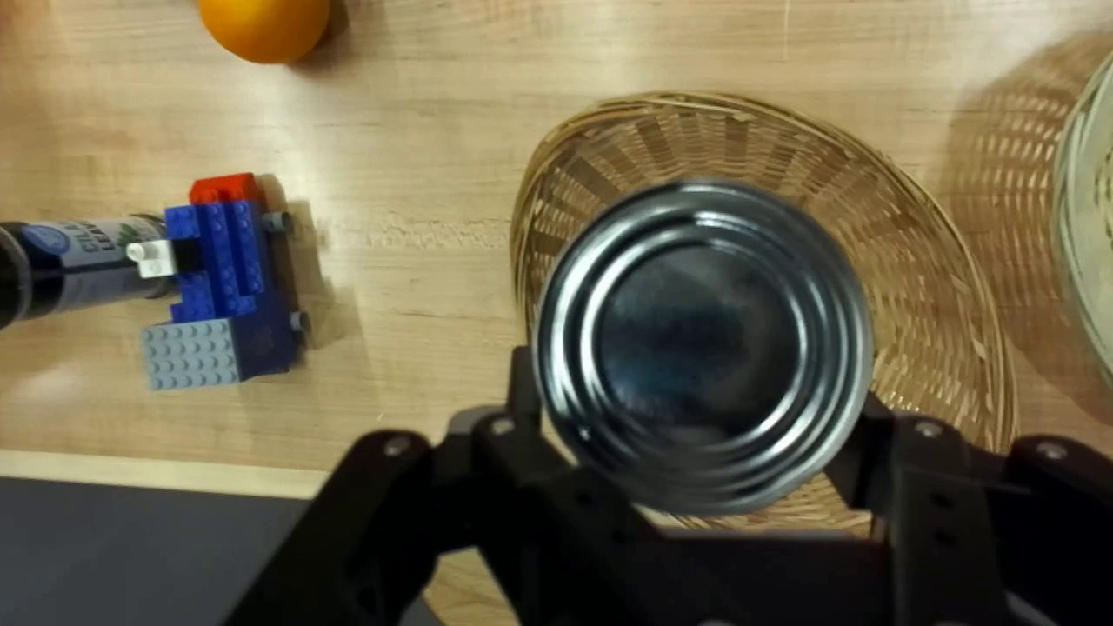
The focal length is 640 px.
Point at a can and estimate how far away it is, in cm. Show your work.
Location: (705, 329)
Edges: (568, 246), (841, 445)
Size in pixels = √((841 - 568)² + (445 - 246)²) = 338 px
True size ≈ 6.4 cm
Distance from the camera = focal length · true size / size in pixels = 640 · 6.4 / 338 = 12.1 cm
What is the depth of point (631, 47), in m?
0.316
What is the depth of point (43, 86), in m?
0.372
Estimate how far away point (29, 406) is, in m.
0.417
